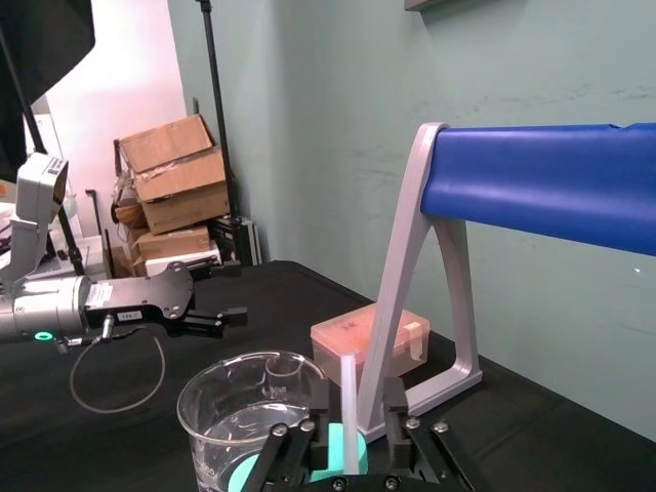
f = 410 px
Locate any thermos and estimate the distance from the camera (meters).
I don't see any thermos in this image.
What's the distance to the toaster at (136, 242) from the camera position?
I can't answer that: there isn't a toaster in the photo.
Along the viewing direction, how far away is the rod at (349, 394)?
about 0.182 metres
